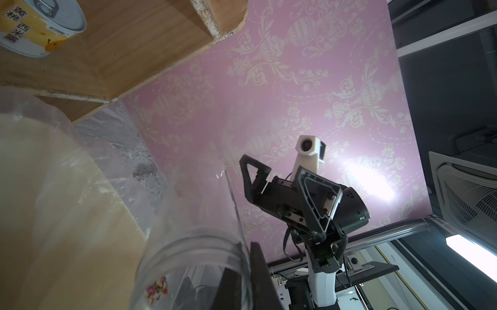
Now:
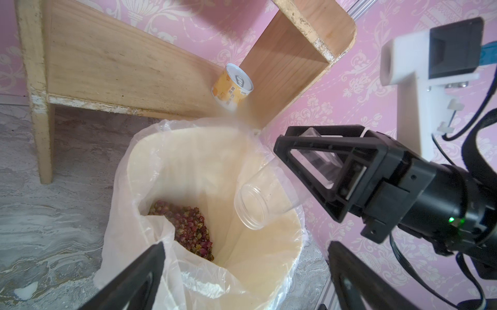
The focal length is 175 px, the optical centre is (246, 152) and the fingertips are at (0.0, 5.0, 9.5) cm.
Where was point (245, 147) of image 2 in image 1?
[50, 150]
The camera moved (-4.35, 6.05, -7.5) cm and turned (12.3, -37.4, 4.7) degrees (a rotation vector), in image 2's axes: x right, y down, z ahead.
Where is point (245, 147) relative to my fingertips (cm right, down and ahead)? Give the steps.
In image 1: (50, 150)
Lens distortion: small
Corrected for the turn = (50, 150) rotated by (-12.3, 37.4, -4.7) degrees = (212, 191)
Parallax in y = 191 − 147 = 44 px
Pixels from centre = 191 − 152 = 39 px
Depth = (focal length × move down − pixels from centre × move ahead) ÷ parallax = (175 × 6.05 − 39 × (-7.5)) ÷ 44 = (1058.75 − (-292.5)) ÷ 44 = 1351.25 ÷ 44 = 30.7 cm
Right of the camera = (x − centre x) × depth ÷ focal length = (245 − 246) × 30.7 ÷ 175 = -0.2 cm
Down from the camera = (y − centre y) × depth ÷ focal length = (147 − 152) × 30.7 ÷ 175 = -0.9 cm
Offset = (right, down, depth) − fingertips = (-0.2, -0.9, 30.7) − (0.0, 5.0, 9.5) = (-0.2, -5.9, 21.2) cm
Would the fingertips close on that exact spot? no
